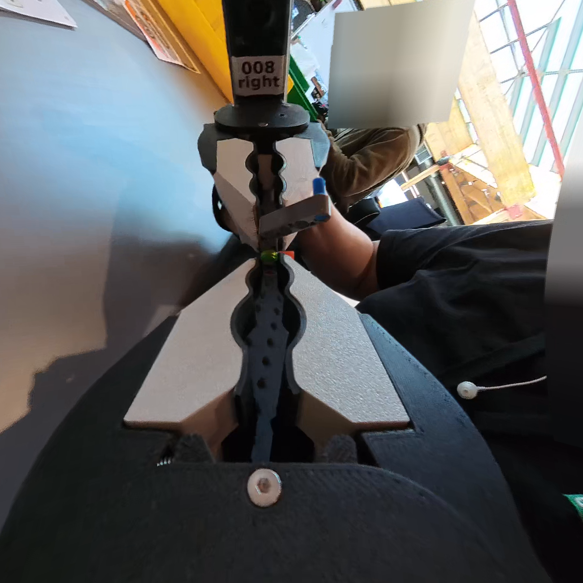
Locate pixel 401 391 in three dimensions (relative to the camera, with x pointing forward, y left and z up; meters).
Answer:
(0.073, -0.026, -0.024)

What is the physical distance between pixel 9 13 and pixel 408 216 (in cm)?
135.5

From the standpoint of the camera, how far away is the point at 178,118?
1.100 ft

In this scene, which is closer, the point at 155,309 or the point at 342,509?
the point at 342,509

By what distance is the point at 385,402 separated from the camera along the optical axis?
70mm

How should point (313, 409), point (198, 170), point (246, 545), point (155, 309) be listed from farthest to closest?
1. point (198, 170)
2. point (155, 309)
3. point (313, 409)
4. point (246, 545)

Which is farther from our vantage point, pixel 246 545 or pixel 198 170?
pixel 198 170

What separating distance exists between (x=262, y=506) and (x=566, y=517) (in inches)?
8.94

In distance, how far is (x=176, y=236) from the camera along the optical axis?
0.238 meters

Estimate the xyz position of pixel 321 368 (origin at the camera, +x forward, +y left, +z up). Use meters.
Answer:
(0.078, -0.008, -0.020)

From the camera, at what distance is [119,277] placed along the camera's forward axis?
0.175 metres

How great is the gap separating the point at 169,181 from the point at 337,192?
3.158 ft

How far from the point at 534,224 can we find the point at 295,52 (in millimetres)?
1755

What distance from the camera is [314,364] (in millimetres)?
79

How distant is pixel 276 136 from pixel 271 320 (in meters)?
0.150

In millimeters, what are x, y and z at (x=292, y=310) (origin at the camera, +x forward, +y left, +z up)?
(102, 0, -6)

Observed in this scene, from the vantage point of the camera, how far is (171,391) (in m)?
0.070

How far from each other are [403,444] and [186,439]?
45 millimetres

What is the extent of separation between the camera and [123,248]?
7.36 inches

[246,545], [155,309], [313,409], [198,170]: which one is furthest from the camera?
[198,170]

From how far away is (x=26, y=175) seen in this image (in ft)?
0.500

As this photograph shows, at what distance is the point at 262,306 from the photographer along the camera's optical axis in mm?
262

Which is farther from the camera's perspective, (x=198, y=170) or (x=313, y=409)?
(x=198, y=170)
